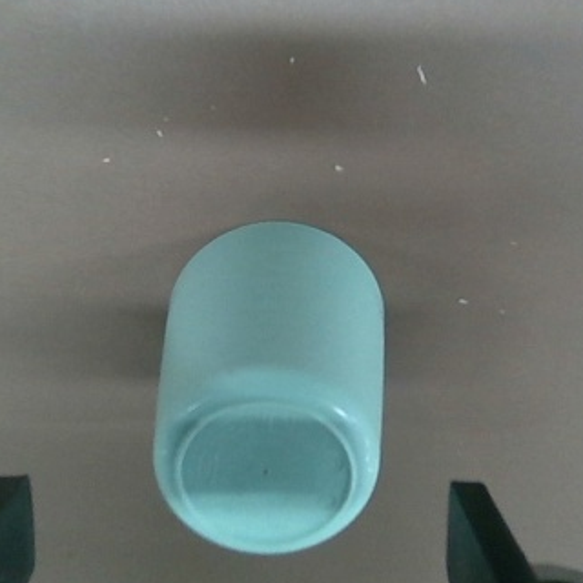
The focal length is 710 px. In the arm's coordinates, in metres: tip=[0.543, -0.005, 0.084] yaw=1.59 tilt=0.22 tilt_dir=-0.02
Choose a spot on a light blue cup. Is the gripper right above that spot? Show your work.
Light blue cup: at (272, 370)
Where the gripper would land: (249, 476)
Error right in the picture ≈ 0.006 m
Error up in the picture ≈ 0.027 m
Picture right, in the arm's axes = (cos(yaw), sin(yaw)) = (cos(1.59), sin(1.59)) = (-0.019, 1.000)
Picture up, in the arm's axes = (-sin(yaw), cos(yaw)) = (-1.000, -0.019)
Move = error right × picture right + error up × picture up = 0.006 × (-0.019, 1.000) + 0.027 × (-1.000, -0.019) = (-0.027, 0.005) m
Goal = tip + move = (0.543, -0.005) + (-0.027, 0.005) = (0.516, 0.000) m
Length of the move = √((-0.027)² + 0.005²) = 0.027 m
Lined up (within 0.02 m)? 0.027 ≥ 0.02, so no
